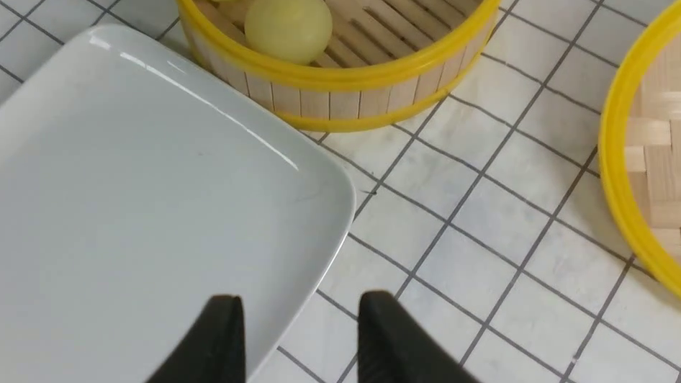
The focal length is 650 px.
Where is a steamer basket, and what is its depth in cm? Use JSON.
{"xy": [413, 14], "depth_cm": 43.6}
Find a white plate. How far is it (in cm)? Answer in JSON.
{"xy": [132, 198], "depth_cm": 42.1}
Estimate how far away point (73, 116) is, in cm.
45.0
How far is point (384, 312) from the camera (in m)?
0.105
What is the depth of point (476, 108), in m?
0.432
